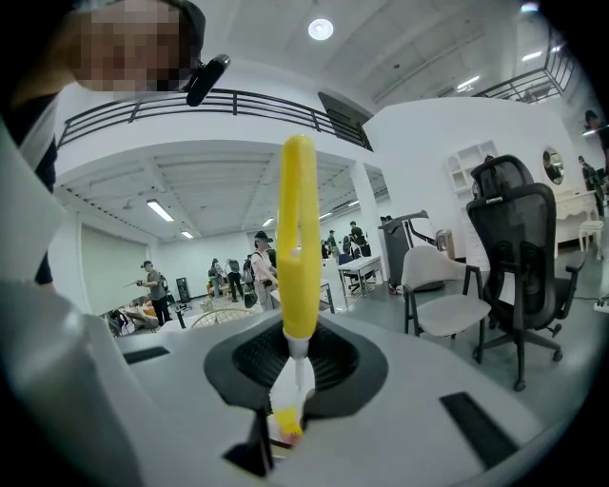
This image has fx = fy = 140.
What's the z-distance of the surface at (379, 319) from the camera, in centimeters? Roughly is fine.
approximately 142 cm

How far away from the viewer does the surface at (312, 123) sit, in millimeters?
approximately 2389 mm

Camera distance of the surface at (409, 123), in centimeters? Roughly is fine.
approximately 207 cm

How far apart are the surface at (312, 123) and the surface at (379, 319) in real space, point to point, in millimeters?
approximately 3449 mm

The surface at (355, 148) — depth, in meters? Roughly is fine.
approximately 2.57 m

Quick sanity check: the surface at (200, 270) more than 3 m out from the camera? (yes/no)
yes

